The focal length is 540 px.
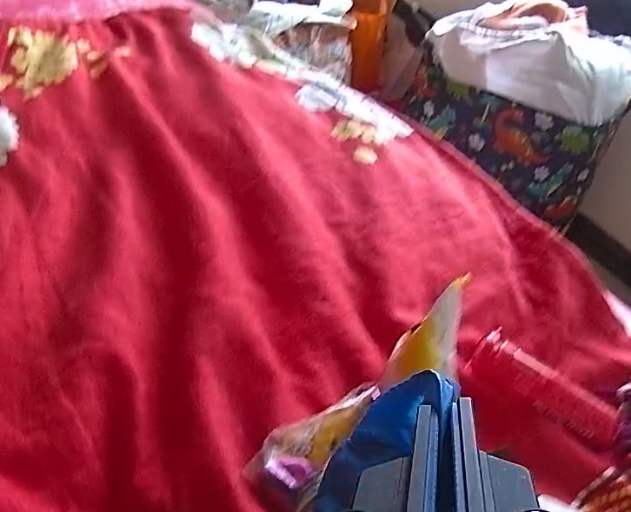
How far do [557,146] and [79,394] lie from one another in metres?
1.122

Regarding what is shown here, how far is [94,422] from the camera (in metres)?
0.188

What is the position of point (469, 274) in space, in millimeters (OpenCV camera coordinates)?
(101, 12, 342)

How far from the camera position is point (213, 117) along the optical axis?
401 mm

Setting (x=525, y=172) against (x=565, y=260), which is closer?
(x=565, y=260)

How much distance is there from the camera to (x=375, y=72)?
5.283ft

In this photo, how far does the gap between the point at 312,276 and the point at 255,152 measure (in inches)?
4.83

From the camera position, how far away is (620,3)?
1.159 metres

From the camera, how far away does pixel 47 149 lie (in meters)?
0.323

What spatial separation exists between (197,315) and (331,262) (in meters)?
0.101

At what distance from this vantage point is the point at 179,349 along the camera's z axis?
218 mm

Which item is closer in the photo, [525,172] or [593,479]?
[593,479]

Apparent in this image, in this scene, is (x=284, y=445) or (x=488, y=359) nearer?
(x=284, y=445)

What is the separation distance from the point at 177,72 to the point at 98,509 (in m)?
0.380

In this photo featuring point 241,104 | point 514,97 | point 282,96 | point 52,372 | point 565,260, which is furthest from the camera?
point 514,97

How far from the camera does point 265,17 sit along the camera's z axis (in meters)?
1.179

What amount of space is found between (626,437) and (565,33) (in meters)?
1.033

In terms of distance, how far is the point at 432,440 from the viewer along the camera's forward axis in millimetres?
104

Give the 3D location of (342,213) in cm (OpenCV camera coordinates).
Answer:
(1.8, -2.8, 35.0)

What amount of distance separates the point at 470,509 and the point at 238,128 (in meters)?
0.352

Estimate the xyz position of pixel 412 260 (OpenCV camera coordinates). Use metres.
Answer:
(0.061, 0.003, 0.332)

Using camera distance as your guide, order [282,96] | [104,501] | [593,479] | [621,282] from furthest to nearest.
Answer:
[621,282], [282,96], [593,479], [104,501]

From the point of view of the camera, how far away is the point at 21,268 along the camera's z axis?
0.782 feet
